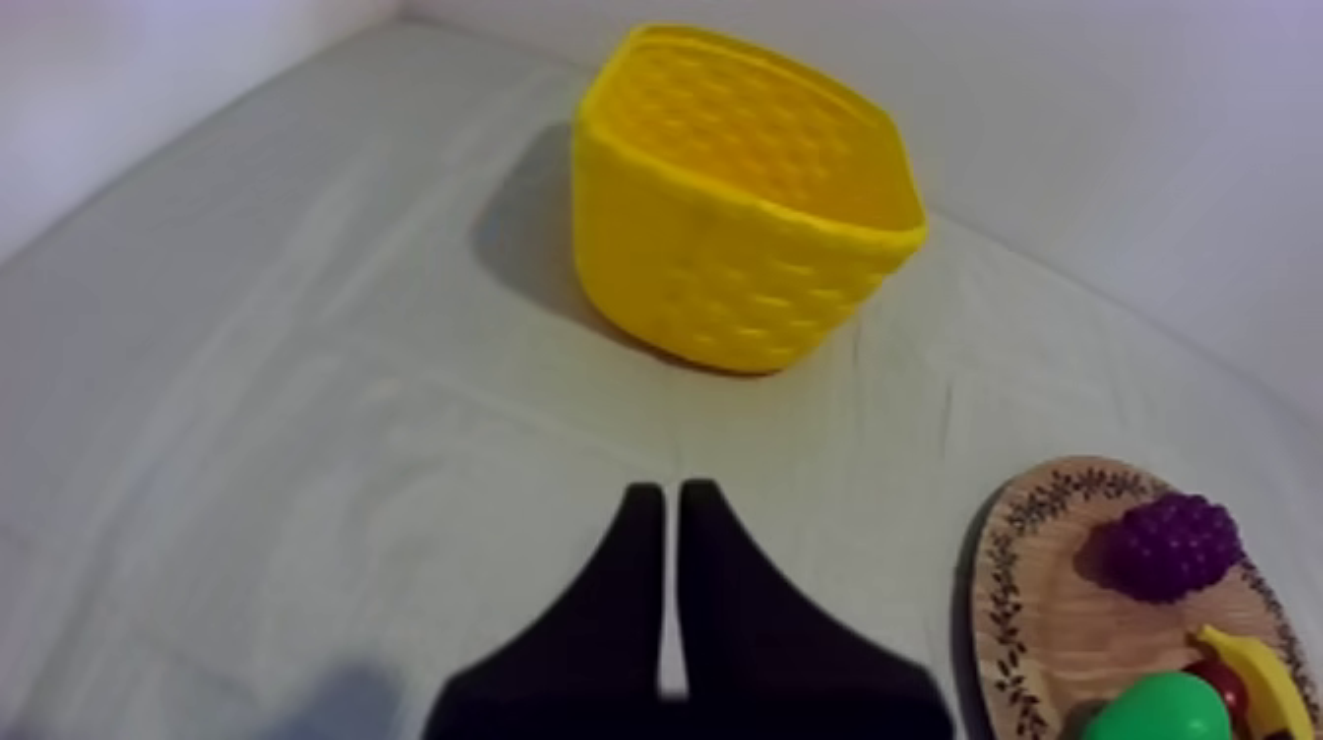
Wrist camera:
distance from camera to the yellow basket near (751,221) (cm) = 34.1
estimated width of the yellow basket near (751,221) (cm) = 16.9
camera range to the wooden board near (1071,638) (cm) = 35.0
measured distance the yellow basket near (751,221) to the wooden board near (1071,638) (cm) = 27.9
